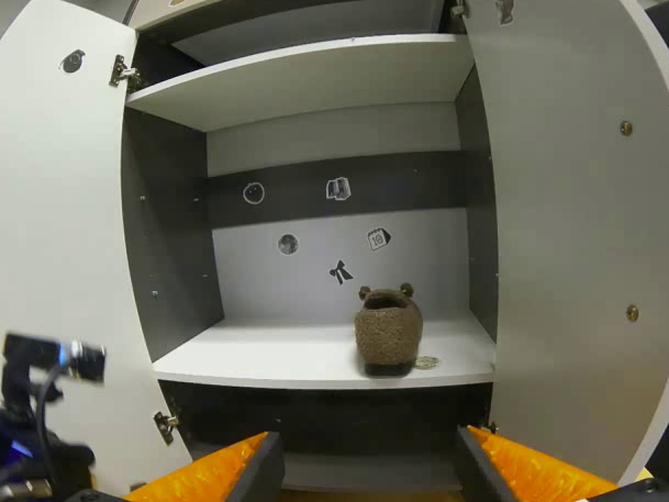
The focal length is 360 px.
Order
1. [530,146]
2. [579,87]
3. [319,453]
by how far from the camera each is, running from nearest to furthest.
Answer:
[579,87]
[530,146]
[319,453]

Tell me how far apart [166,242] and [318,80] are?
0.38 m

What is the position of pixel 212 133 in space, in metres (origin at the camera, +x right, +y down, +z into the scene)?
(-0.267, -0.292, 0.695)

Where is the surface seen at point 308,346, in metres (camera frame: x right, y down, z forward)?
(-0.041, 0.162, 0.509)

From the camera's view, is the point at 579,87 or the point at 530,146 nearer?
the point at 579,87

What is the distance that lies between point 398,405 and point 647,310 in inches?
22.27

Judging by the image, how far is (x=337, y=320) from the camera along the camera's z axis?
0.64 meters

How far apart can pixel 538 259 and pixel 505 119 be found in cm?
15.2

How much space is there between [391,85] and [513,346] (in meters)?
0.48

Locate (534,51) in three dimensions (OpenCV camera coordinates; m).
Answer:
(0.139, -0.172, 0.187)

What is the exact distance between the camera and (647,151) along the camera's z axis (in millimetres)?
103

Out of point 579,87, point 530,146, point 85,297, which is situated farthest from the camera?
point 85,297

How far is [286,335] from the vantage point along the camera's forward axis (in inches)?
22.59

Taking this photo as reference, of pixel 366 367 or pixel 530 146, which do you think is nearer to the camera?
pixel 530 146

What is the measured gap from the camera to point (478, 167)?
478mm

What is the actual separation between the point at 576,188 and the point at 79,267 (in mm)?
479

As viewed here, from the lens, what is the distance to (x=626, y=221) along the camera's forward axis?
129mm

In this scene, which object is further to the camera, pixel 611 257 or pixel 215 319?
pixel 215 319

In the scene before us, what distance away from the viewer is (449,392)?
0.61 metres

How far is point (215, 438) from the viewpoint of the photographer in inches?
20.05

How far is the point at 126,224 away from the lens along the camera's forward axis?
44.2cm

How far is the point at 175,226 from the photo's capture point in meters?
0.57

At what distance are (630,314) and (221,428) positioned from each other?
647 mm
